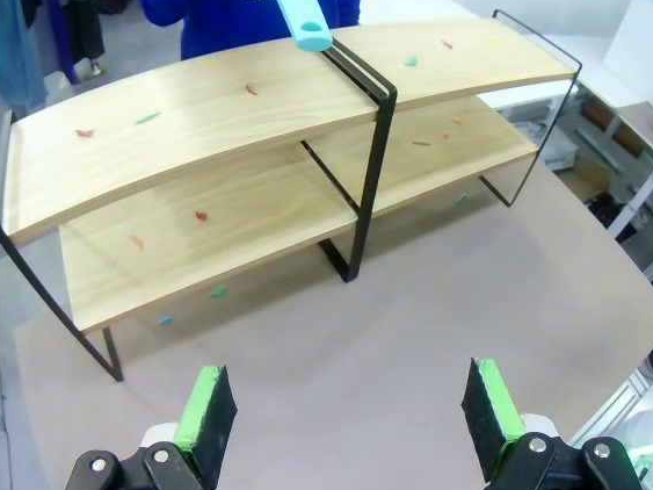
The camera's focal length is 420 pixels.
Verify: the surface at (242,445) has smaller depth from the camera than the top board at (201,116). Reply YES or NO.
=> NO
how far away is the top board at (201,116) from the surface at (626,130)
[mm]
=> 3212 millimetres
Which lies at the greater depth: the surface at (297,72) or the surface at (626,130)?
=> the surface at (626,130)
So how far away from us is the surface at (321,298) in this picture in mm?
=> 680 millimetres
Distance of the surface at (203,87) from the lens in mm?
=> 436 millimetres
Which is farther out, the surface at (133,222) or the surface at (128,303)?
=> the surface at (133,222)
